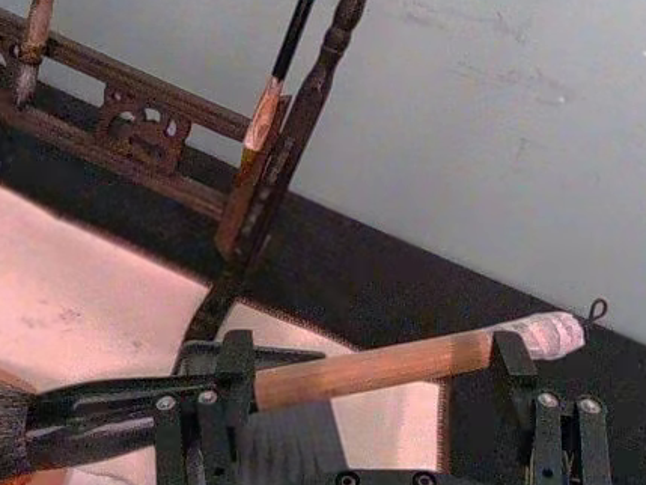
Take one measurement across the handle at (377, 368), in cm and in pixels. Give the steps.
True span ≈ 1.3 cm
Edges: (374, 349), (381, 388)
Span in pixels = sqrt((381 - 374)^2 + (388 - 349)^2) = 40 px
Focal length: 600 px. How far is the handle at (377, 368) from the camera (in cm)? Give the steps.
Depth = focal length * true span / span in pixels = 600 * 1.3 / 40 = 19.5 cm
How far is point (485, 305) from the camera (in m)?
0.44
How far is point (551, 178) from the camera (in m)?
0.45
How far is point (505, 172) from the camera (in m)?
0.46
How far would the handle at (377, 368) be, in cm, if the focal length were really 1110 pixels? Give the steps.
Depth = focal length * true span / span in pixels = 1110 * 1.3 / 40 = 36.1 cm
